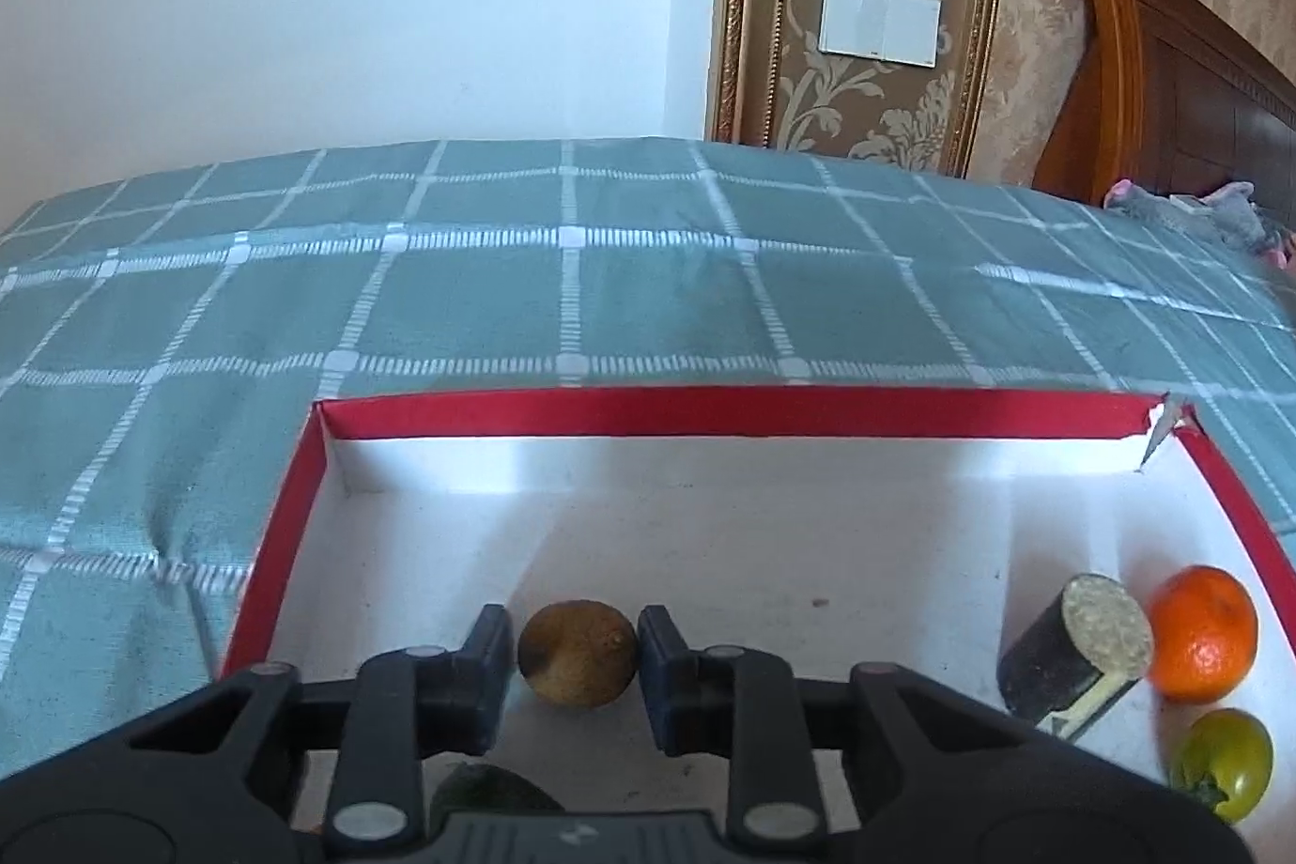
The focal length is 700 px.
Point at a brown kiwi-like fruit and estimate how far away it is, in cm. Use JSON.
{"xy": [578, 654], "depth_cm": 14.1}
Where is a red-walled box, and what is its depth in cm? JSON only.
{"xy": [727, 404], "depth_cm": 19.9}
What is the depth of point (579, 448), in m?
0.202
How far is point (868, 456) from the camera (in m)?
0.208
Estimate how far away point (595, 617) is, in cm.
14.6
